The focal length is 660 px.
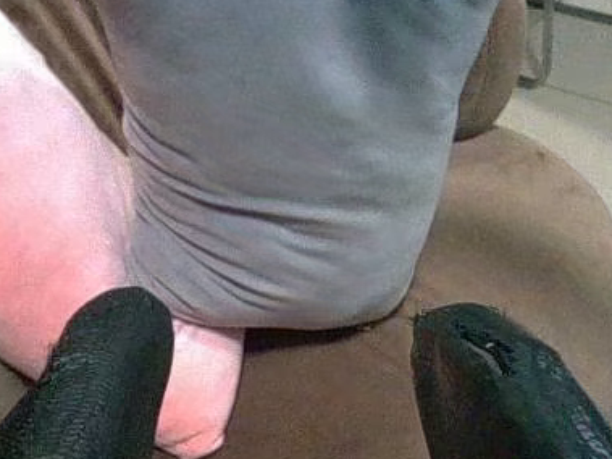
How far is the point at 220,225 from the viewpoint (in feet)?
1.511

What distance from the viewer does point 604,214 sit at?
0.762 meters

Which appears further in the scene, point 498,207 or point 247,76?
point 498,207

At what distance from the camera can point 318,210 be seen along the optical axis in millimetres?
460

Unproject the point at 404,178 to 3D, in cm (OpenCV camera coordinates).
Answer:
(6.6, -3.4, 46.9)

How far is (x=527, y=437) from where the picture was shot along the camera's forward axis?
0.227 feet

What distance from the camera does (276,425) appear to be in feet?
1.770

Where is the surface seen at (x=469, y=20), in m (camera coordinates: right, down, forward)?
(0.092, -0.119, 0.401)

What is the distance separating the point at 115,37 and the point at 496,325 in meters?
0.351

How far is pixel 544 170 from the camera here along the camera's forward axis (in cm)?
79.9

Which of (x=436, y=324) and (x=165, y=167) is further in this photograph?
(x=165, y=167)

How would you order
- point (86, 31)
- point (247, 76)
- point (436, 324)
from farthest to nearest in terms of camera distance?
1. point (86, 31)
2. point (247, 76)
3. point (436, 324)

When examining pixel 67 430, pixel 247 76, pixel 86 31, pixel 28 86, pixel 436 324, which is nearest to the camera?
pixel 67 430

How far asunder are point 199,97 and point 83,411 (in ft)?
1.131

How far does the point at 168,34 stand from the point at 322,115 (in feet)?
0.334

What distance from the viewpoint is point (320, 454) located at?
52.3 cm

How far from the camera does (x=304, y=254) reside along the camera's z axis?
482 millimetres

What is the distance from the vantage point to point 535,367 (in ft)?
0.254

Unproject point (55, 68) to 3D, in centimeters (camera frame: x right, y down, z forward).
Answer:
(-25.2, -16.2, 65.4)

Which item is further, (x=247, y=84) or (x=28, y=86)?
(x=28, y=86)

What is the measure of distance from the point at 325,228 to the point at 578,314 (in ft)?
0.995

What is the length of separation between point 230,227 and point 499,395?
1.288ft

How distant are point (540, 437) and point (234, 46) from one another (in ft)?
1.090
